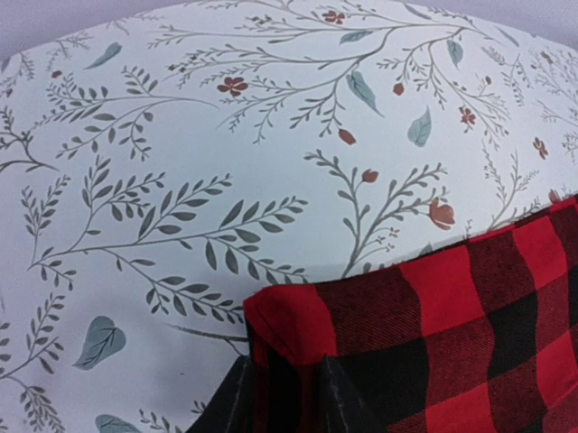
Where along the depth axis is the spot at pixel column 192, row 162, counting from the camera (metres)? about 0.139 metres
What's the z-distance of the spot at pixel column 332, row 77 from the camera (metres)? about 0.162 metres
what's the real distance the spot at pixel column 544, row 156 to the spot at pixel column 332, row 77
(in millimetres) about 162 millimetres
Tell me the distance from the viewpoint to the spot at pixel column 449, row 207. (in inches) about 5.7 inches
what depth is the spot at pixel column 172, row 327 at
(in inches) about 4.6 inches
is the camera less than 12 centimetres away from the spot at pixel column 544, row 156 no
